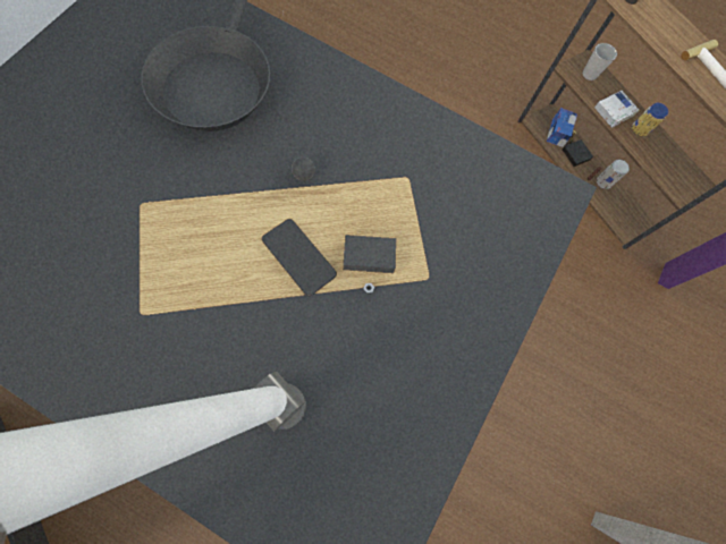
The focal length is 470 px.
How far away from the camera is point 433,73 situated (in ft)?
6.792

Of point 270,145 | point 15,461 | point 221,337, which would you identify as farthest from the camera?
point 270,145

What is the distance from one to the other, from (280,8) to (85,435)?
7.574ft

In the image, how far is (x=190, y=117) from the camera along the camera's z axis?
35.59 inches

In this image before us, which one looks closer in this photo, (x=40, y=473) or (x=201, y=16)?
(x=40, y=473)

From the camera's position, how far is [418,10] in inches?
86.03

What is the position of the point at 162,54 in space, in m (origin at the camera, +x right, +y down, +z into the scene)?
(-0.392, -0.425, 0.916)

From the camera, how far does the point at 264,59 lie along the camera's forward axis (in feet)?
2.999

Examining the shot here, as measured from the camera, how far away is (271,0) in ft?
7.029

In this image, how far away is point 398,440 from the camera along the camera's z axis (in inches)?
29.11

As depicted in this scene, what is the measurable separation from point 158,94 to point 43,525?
1.332m

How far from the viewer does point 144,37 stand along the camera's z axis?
37.95 inches

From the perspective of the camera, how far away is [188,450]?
32.8 centimetres

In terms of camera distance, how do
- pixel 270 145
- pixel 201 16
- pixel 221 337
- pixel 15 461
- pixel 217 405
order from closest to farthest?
pixel 15 461, pixel 217 405, pixel 221 337, pixel 270 145, pixel 201 16

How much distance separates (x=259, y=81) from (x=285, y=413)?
0.672 m

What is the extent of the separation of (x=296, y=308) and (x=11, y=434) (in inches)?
23.79

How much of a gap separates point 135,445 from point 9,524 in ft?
0.261

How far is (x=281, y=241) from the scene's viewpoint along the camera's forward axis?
0.827 meters

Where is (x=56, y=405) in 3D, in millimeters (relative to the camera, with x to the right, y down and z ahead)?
(-473, 205, 721)

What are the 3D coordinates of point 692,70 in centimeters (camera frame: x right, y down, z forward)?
(95.2, -58.2, 135.1)

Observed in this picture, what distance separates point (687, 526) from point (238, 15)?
1.969 metres

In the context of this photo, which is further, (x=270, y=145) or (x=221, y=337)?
(x=270, y=145)
